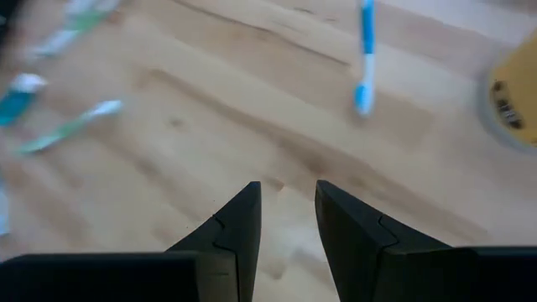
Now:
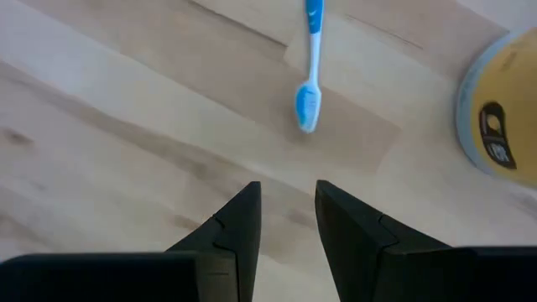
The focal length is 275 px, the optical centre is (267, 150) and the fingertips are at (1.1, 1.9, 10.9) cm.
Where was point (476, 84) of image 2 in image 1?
[489, 77]
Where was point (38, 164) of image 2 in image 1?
[185, 140]
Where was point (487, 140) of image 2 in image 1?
[499, 110]
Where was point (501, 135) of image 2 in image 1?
[507, 102]
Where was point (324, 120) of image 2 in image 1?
[377, 109]
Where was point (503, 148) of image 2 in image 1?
[510, 113]
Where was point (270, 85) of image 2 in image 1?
[338, 88]
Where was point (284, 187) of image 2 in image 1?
[348, 158]
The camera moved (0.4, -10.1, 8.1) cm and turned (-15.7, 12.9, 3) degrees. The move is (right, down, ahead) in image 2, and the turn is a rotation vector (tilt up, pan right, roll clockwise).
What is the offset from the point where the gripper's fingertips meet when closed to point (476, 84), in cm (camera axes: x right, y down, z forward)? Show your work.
In image 1: (489, 77)
Lens distortion: small
Corrected for the turn = (489, 77) rotated by (15.7, -12.9, -3) degrees = (414, -5)
Shift in y = -5 - 84 = -89 px
Pixels from centre = -5 - 150 = -155 px
Depth = (focal length * move down - pixels from centre * move ahead) / shift = (275 * (-10.1) - (-155) * 8.1) / (-89) = (-2777.5 - (-1255.5)) / (-89) = -1522 / (-89) = 17.1 cm
Right of the camera ~ 13.2 cm
Down from the camera ~ -4.2 cm
Offset = (right, down, depth) - fingertips = (13.2, -4.2, 17.1) - (1.1, 1.9, 10.9) = (12.1, -6.1, 6.2) cm
Between the fingers? no
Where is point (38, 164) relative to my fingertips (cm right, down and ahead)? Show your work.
In image 1: (185, 140)
Lens distortion: small
Corrected for the turn = (185, 140) rotated by (15.7, -12.9, -3) degrees = (102, 63)
Shift in y = 63 - 164 = -101 px
Pixels from centre = 63 - 150 = -87 px
Depth = (focal length * move down - pixels from centre * move ahead) / shift = (275 * (-10.1) - (-87) * 8.1) / (-101) = (-2777.5 - (-704.7)) / (-101) = -2072.8 / (-101) = 20.5 cm
Right of the camera ~ -17.3 cm
Down from the camera ~ 1.1 cm
Offset = (right, down, depth) - fingertips = (-17.3, 1.1, 20.5) - (1.1, 1.9, 10.9) = (-18.4, -0.8, 9.6) cm
Between the fingers? no
